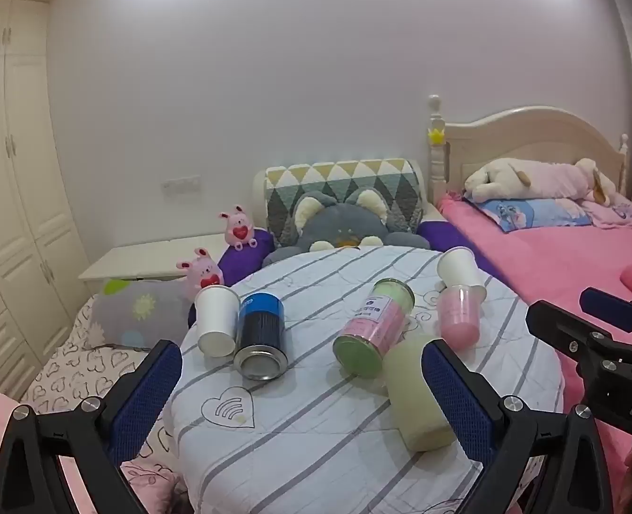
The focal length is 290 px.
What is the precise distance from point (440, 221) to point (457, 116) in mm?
566

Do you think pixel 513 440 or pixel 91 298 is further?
pixel 91 298

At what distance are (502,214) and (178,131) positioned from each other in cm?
154.7

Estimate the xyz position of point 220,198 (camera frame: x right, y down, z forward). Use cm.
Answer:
(-49.4, -30.4, 143.0)

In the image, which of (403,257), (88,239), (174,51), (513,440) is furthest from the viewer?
(88,239)

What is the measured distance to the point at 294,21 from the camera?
100.7cm

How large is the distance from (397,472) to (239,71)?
4.820 feet

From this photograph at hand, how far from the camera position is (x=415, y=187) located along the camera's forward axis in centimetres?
118.0

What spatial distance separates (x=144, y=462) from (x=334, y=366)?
2.247 feet

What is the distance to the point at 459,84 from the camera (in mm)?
1100

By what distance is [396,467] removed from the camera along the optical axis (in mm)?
217

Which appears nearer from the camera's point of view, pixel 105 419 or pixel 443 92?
pixel 105 419

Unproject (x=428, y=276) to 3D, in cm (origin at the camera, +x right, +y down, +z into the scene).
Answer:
(21.0, 3.6, 51.6)

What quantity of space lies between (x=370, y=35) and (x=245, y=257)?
1.13 meters

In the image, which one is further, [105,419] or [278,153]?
[278,153]

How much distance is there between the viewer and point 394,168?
1215mm

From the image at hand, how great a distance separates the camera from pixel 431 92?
1.14 meters

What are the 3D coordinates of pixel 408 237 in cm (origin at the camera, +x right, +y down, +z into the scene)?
(34.8, -7.4, 105.3)

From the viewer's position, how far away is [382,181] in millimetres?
1190

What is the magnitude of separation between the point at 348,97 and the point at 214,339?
120.0cm

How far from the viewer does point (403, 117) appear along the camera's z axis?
120.4cm

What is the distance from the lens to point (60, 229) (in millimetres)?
1361

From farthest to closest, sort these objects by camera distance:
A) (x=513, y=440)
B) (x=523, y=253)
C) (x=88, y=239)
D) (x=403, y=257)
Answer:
(x=88, y=239) > (x=523, y=253) > (x=403, y=257) > (x=513, y=440)
